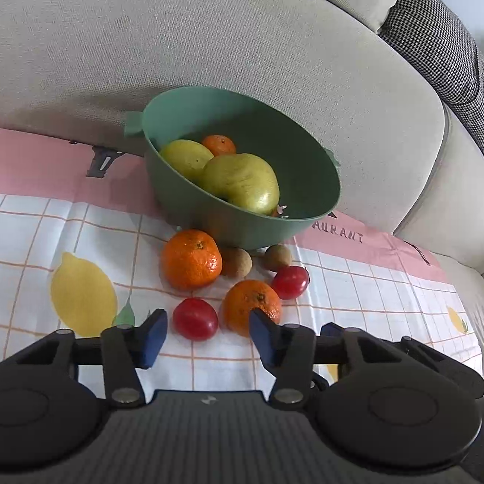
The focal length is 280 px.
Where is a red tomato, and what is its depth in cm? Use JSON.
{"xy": [195, 319], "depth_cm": 18.2}
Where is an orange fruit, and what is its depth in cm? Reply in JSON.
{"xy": [191, 257], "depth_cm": 19.6}
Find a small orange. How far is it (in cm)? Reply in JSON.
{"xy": [217, 143], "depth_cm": 29.5}
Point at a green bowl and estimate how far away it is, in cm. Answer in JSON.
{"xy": [188, 113], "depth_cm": 28.3}
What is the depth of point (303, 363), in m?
0.073
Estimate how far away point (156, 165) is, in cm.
19.2
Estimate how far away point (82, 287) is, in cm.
18.4
